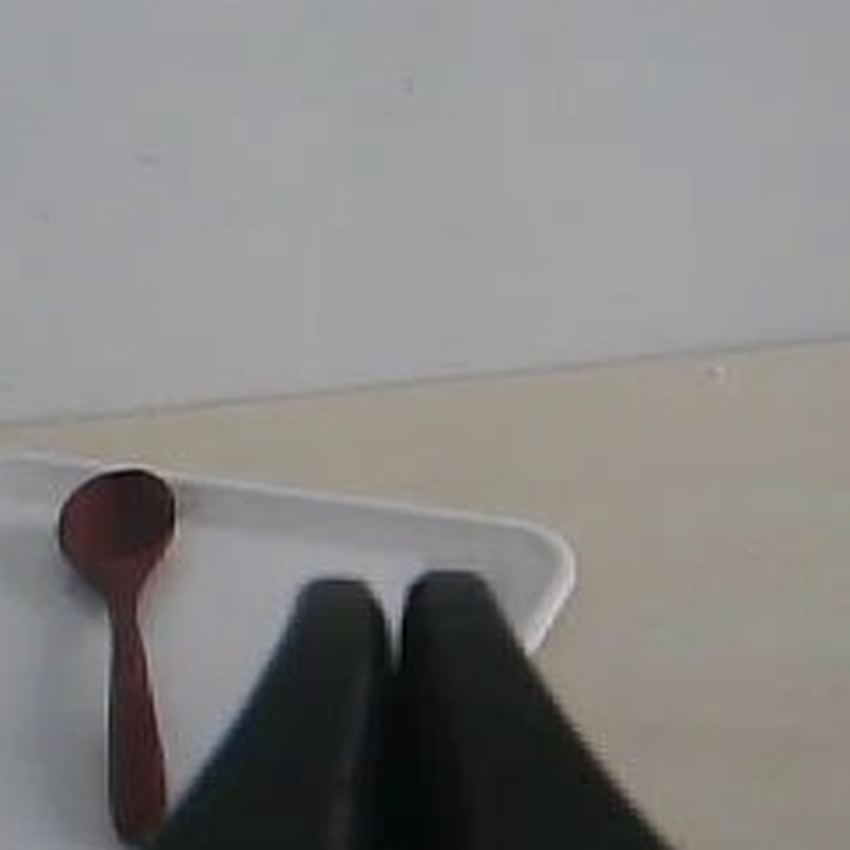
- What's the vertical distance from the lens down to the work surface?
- The camera is at 30.8 centimeters.
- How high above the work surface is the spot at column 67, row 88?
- It's 14.1 centimeters up.
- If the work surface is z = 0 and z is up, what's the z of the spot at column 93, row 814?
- Its height is 0.0 centimeters.
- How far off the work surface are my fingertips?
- The drop is 23.6 centimeters.
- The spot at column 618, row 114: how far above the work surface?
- It's 10.8 centimeters up.
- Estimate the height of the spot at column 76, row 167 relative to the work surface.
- It's 10.9 centimeters up.
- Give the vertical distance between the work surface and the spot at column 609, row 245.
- It's 5.3 centimeters up.
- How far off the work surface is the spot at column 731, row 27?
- Its height is 13.9 centimeters.
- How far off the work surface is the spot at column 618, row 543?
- Its height is 0.0 centimeters.
